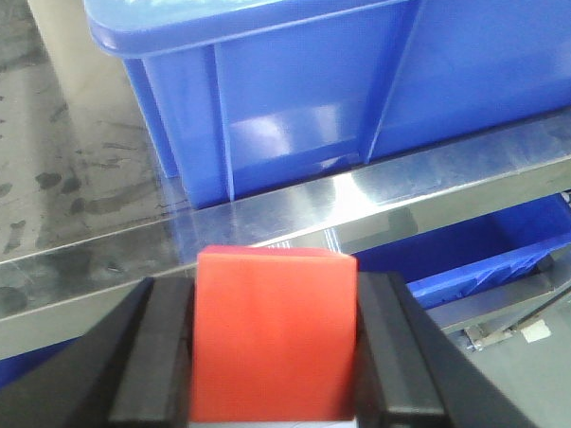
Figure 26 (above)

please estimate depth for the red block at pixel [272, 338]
9.8 centimetres

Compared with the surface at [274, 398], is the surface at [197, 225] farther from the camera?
Yep

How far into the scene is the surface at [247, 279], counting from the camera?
9.6 centimetres

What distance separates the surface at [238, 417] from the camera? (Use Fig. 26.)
9.8 centimetres

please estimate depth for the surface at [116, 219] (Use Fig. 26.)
31.3 centimetres

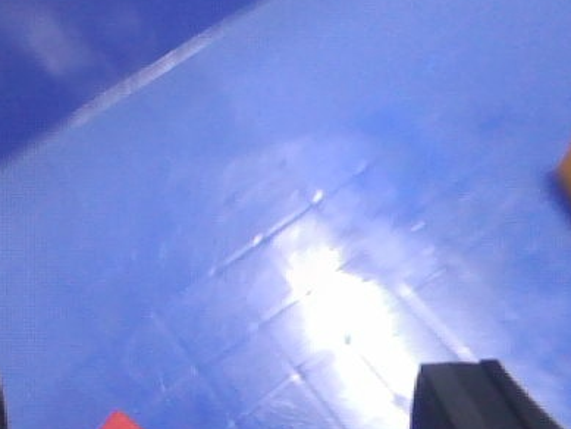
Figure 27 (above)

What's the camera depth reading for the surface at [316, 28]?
40.7 centimetres

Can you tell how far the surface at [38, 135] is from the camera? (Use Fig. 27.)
37.1 centimetres

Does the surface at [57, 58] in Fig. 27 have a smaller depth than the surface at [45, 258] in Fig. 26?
Nope

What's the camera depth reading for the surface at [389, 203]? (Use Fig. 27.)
35.1 centimetres

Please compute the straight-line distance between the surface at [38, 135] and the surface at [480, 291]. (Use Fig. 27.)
23.2 centimetres

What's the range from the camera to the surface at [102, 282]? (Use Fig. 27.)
33.7 centimetres

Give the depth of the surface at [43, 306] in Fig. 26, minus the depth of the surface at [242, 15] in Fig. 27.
-14.5 centimetres

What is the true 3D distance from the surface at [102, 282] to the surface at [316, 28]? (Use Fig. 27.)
18.5 centimetres

